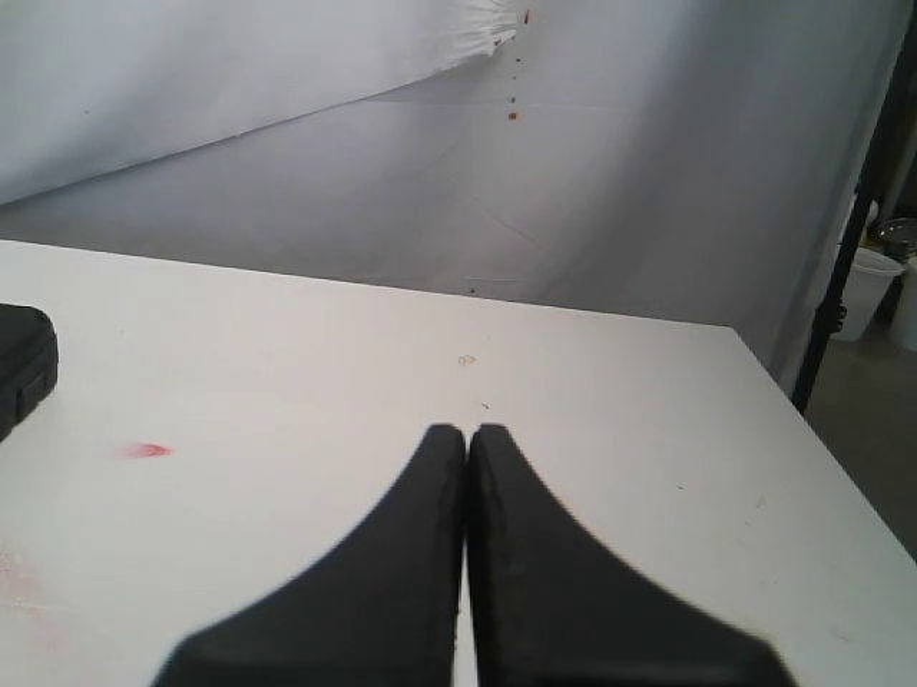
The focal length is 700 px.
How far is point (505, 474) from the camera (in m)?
0.097
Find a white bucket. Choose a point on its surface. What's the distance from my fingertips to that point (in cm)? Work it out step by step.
Where the fingertips would meet: at (465, 513), depth: about 12.0 cm
White bucket: at (874, 271), depth: about 243.0 cm
Ahead = object depth - fingertip depth = 243.0 - 12.0 = 231.0 cm
Right of the fingertips: about 142.3 cm
Down from the fingertips: about -18.5 cm
Straight-line distance = sqrt(ahead^2 + right^2 + down^2) = sqrt(231.0^2 + 142.3^2 + (-18.5)^2) = 271.9 cm
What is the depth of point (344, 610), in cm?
6.2
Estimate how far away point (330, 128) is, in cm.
92.9
